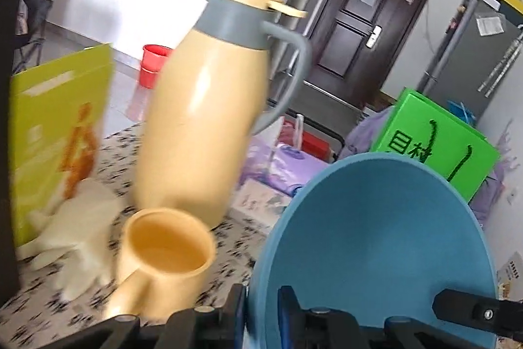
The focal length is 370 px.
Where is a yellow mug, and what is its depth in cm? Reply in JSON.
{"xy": [168, 249], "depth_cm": 40.0}
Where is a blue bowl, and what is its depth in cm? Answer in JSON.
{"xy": [378, 234], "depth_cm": 19.7}
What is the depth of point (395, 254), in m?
0.200
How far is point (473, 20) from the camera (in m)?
2.353
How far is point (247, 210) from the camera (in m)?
0.548
